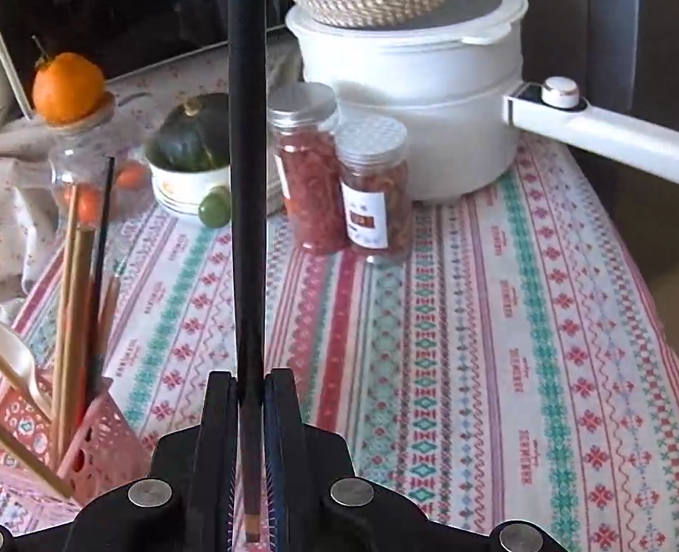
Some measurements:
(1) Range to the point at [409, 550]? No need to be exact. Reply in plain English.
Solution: I'd say 7 centimetres.
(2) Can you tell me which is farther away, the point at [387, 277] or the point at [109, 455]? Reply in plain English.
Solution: Farther: the point at [387, 277]
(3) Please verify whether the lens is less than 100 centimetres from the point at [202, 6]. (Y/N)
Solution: Y
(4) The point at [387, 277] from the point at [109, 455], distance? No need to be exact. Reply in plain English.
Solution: About 28 centimetres.
